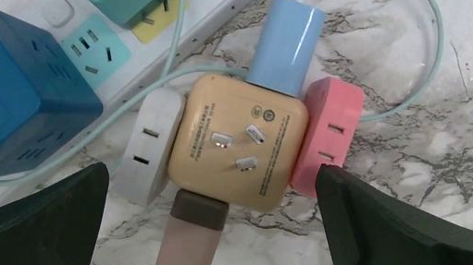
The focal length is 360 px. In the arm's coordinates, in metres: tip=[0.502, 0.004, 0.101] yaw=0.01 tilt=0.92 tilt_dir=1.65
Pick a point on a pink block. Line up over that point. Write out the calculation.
Pink block: pixel (333, 101)
Where the gripper would land: (220, 170)
Offset right in the picture ~ 0.050 m
Offset up in the picture ~ 0.030 m
Picture right, in the arm's axes = (cos(yaw), sin(yaw)) = (cos(0.01), sin(0.01)) = (1.000, 0.010)
Picture up, in the arm's axes = (-sin(yaw), cos(yaw)) = (-0.010, 1.000)
Move = offset right * picture right + offset up * picture up = 0.050 * (1.000, 0.010) + 0.030 * (-0.010, 1.000) = (0.050, 0.030) m
Goal = tip + move = (0.502, 0.004) + (0.050, 0.030) = (0.552, 0.034) m
Length of the move = sqrt(0.050**2 + 0.030**2) = 0.058 m
Lined up before the move (within 0.02 m)? 0.058 >= 0.02, so no
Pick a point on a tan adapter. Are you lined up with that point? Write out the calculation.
Tan adapter: pixel (241, 132)
Where the gripper would land: (220, 170)
Offset right in the picture ~ 0.010 m
Offset up in the picture ~ 0.017 m
Picture right, in the arm's axes = (cos(yaw), sin(yaw)) = (cos(0.01), sin(0.01)) = (1.000, 0.010)
Picture up, in the arm's axes = (-sin(yaw), cos(yaw)) = (-0.010, 1.000)
Move = offset right * picture right + offset up * picture up = 0.010 * (1.000, 0.010) + 0.017 * (-0.010, 1.000) = (0.010, 0.017) m
Goal = tip + move = (0.502, 0.004) + (0.010, 0.017) = (0.512, 0.021) m
Length of the move = sqrt(0.010**2 + 0.017**2) = 0.01972 m
Lined up (within 0.02 m)? 0.01972 < 0.02, so yes
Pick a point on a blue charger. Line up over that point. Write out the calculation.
Blue charger: pixel (10, 98)
Where the gripper would land: (220, 170)
Offset right in the picture ~ -0.081 m
Offset up in the picture ~ 0.031 m
Picture right, in the arm's axes = (cos(yaw), sin(yaw)) = (cos(0.01), sin(0.01)) = (1.000, 0.010)
Picture up, in the arm's axes = (-sin(yaw), cos(yaw)) = (-0.010, 1.000)
Move = offset right * picture right + offset up * picture up = -0.081 * (1.000, 0.010) + 0.031 * (-0.010, 1.000) = (-0.081, 0.030) m
Goal = tip + move = (0.502, 0.004) + (-0.081, 0.030) = (0.421, 0.034) m
Length of the move = sqrt((-0.081)**2 + 0.030**2) = 0.086 m
Lined up before the move (within 0.02 m)? 0.086 >= 0.02, so no
